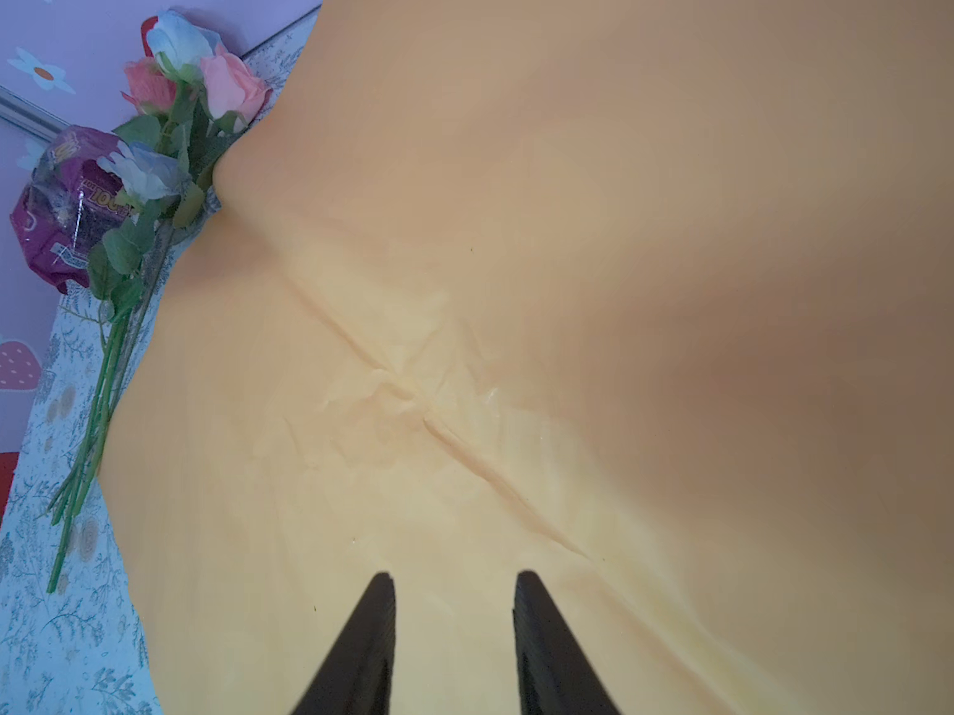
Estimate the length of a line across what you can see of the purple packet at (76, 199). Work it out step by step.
Physical size: about 18.0 cm
Edges: (36, 273), (113, 134)
Size in the image = sqrt((113 - 36)^2 + (273 - 134)^2) = 159 px
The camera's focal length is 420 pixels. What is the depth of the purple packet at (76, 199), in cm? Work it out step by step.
Distance = focal length * physical size / size in the image = 420 * 18.0 / 159 = 47.5 cm
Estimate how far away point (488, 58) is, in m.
0.263
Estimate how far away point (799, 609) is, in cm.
14.3
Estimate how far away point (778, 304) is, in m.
0.163
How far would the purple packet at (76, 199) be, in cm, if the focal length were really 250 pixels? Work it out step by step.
Distance = focal length * physical size / size in the image = 250 * 18.0 / 159 = 28.3 cm
